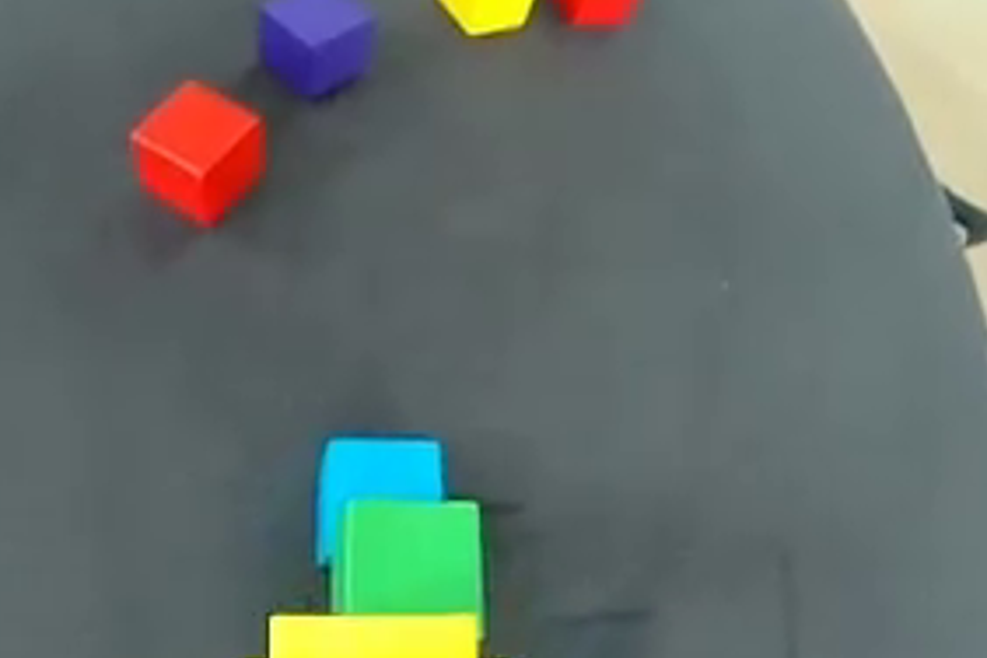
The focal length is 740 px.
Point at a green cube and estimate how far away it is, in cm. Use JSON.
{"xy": [404, 561], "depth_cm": 15.2}
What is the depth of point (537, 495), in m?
0.224
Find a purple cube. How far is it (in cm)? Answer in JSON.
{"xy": [320, 29], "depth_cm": 23.5}
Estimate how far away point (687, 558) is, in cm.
22.6
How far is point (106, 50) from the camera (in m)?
0.253
